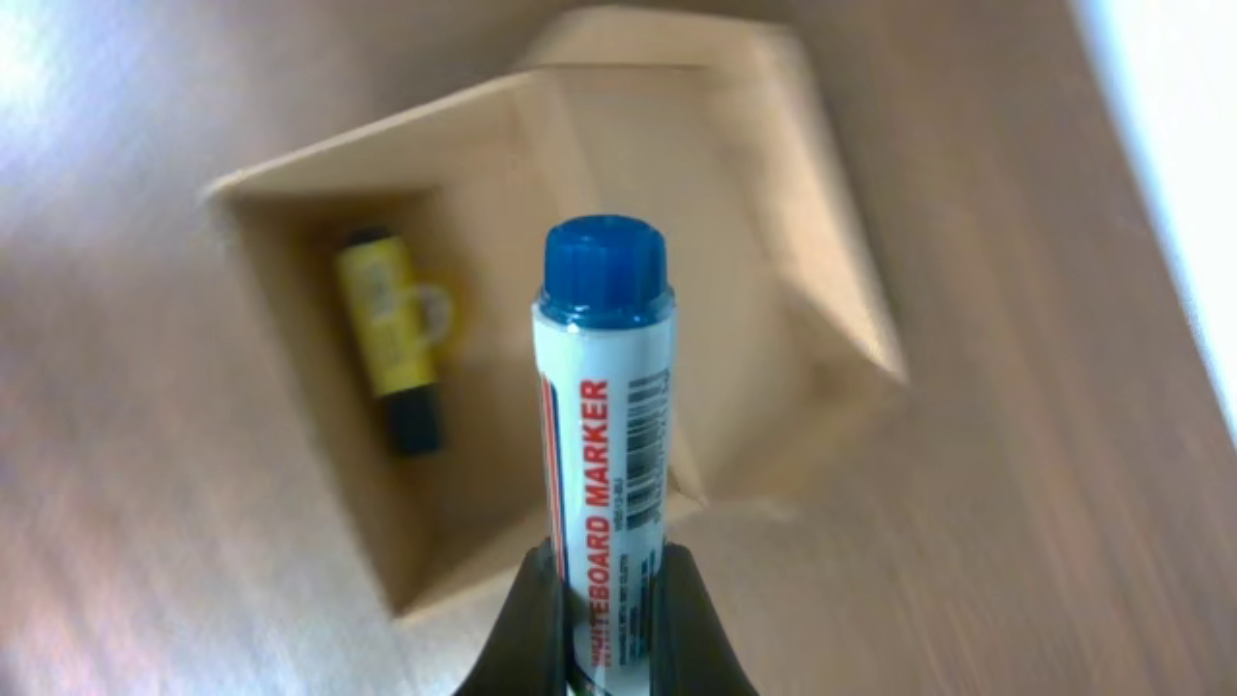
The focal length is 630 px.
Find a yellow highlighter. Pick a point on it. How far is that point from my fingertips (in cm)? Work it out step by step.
Where the fingertips would meet: pixel (611, 576), depth ≈ 9.5 cm
Yellow highlighter: pixel (375, 261), depth ≈ 30.4 cm
Ahead = object depth − fingertip depth = 30.4 − 9.5 = 20.9 cm
Right of the fingertips ≈ -11.5 cm
Down from the fingertips ≈ -7.6 cm
Total distance = √(ahead² + right² + down²) = √(20.9² + (-11.5)² + (-7.6)²) = 25.0 cm
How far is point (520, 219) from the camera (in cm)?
34.4
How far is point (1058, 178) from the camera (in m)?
0.375
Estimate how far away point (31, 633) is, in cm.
32.9
